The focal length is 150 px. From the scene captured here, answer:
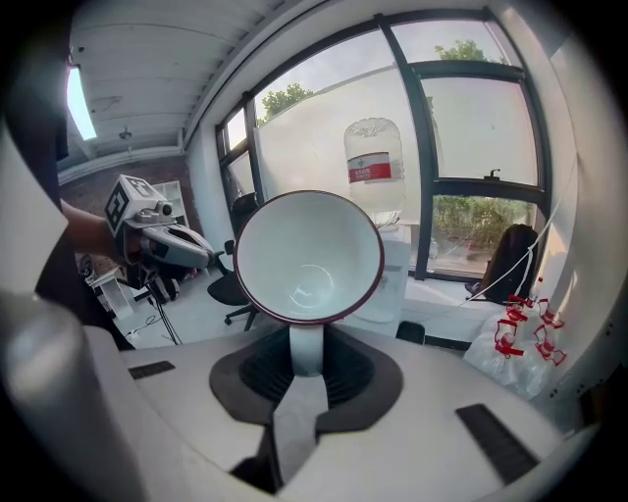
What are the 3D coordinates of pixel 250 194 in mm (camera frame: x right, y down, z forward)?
(-561, -479, 1226)

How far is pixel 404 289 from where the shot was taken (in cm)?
56.0

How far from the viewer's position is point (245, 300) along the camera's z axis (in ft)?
3.209

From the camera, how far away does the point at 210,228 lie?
241.0cm

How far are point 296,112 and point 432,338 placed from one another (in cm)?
227.9

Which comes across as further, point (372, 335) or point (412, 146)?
point (412, 146)

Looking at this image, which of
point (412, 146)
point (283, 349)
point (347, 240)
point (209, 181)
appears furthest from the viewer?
point (209, 181)

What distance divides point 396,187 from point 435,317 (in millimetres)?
854

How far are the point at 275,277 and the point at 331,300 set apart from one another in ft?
0.133

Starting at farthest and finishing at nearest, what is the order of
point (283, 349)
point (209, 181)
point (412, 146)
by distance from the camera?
point (209, 181) > point (412, 146) > point (283, 349)

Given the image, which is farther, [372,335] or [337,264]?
[337,264]

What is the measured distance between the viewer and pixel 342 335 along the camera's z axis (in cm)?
8.2

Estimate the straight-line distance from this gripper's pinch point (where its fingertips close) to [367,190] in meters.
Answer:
0.579

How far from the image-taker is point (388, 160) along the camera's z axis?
0.477m

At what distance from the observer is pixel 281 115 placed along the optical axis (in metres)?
1.277

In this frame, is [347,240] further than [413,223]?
No

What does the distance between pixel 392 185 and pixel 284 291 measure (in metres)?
0.598

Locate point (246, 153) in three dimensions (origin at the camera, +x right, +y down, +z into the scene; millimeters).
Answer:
(-921, -1312, 1745)

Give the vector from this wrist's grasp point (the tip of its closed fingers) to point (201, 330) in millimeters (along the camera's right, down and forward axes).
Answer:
(-1161, 817, 1103)

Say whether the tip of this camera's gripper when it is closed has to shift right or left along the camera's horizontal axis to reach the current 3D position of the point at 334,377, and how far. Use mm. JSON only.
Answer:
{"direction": "right", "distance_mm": 21}

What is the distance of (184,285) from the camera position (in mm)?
2154

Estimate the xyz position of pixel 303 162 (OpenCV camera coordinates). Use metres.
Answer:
(-0.095, -0.851, 1.345)

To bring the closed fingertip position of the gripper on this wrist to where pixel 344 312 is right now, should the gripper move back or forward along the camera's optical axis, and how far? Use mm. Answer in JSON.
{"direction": "back", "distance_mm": 25}

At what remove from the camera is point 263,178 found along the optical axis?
171.5 cm

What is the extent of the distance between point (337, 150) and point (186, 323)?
2411 mm

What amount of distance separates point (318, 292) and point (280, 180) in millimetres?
1745

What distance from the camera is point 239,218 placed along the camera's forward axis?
1352 mm
